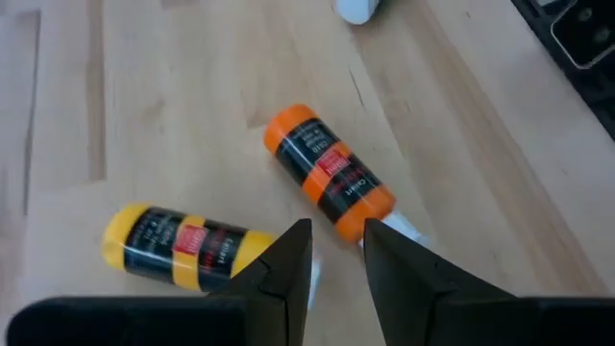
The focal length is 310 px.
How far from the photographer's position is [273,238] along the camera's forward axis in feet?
0.489

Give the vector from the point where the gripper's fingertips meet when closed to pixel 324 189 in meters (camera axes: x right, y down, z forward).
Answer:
(-0.003, -0.012, 0.045)

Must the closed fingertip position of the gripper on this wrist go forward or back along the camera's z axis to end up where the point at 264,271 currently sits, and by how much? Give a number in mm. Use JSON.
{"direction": "back", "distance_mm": 41}

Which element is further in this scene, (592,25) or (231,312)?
(592,25)

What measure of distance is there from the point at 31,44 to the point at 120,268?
0.194 meters

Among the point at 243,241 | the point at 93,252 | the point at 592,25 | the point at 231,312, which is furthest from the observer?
the point at 592,25

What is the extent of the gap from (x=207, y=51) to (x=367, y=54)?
116mm

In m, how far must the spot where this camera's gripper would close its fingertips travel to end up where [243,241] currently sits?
0.053

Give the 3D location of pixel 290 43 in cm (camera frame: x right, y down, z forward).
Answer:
(-1.4, -9.7, 22.7)

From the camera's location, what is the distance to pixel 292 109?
0.168 meters

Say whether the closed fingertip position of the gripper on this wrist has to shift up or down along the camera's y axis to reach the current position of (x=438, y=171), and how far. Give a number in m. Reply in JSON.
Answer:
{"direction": "up", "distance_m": 0.022}

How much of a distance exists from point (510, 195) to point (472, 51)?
0.113 meters

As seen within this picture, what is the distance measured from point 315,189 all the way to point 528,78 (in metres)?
0.183

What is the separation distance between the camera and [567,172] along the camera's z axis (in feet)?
0.633

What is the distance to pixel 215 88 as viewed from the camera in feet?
0.690

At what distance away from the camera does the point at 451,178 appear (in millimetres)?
189

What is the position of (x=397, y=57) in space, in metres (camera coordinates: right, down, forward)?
(0.063, -0.086, 0.225)

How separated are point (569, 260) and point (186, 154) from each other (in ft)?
0.752

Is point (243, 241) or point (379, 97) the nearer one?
point (243, 241)

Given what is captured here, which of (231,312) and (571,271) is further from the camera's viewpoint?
(571,271)

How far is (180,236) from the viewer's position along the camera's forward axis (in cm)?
13.9

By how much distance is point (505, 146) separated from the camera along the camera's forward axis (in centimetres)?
19.9

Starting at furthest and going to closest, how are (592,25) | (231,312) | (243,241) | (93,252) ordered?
(592,25), (93,252), (243,241), (231,312)

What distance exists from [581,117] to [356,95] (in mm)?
154

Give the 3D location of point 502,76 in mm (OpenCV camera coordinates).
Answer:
(137, -71, 221)

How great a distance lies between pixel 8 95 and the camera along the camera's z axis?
20.4cm

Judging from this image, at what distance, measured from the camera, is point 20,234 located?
0.555 ft
